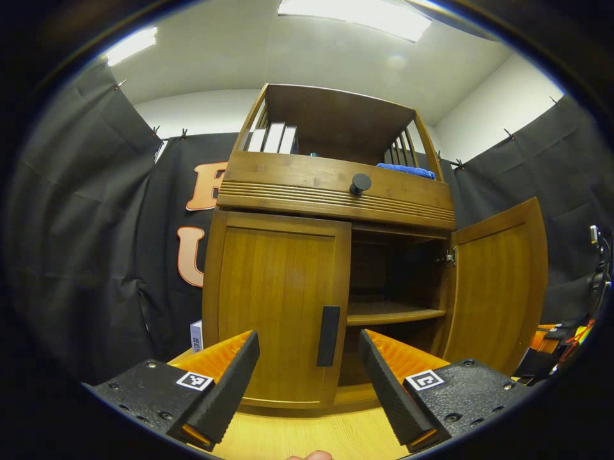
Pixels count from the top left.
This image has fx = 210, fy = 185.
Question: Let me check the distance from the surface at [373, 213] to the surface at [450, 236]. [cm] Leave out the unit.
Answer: 21.6

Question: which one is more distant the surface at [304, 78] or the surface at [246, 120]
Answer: surface at [304, 78]

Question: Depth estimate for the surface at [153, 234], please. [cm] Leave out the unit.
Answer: 80.5

